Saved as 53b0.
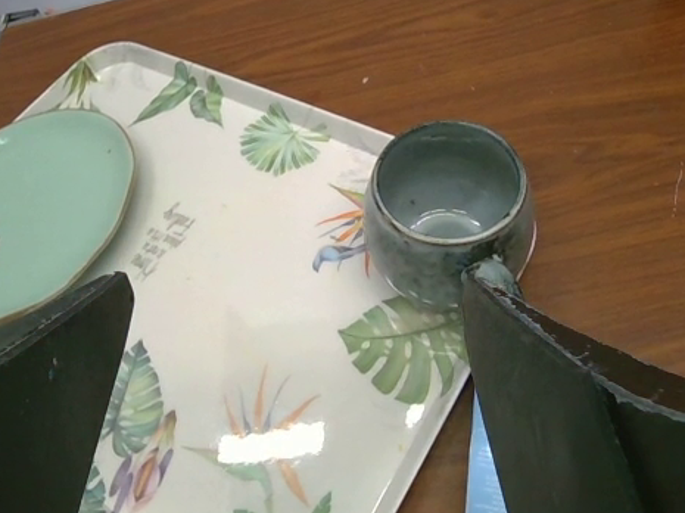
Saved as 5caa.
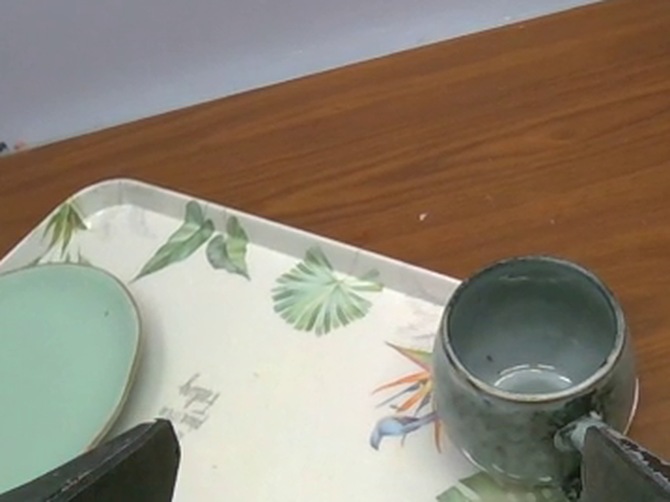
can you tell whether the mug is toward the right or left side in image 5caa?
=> right
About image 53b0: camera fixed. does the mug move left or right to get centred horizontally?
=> left
